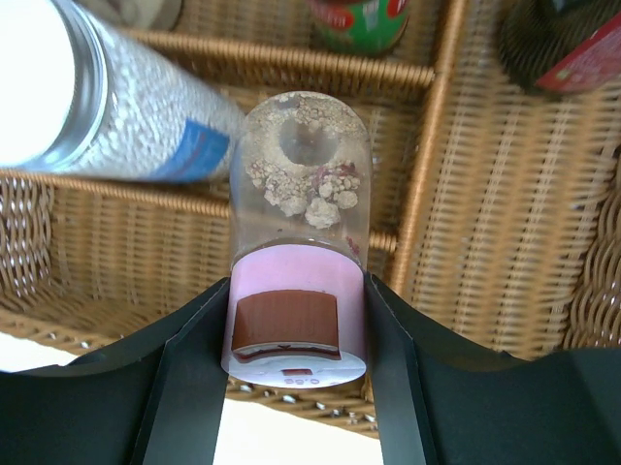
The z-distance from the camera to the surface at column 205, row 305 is 11cm.
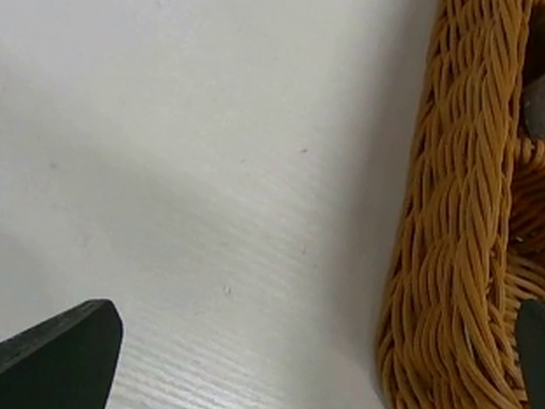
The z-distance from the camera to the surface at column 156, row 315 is 22cm.
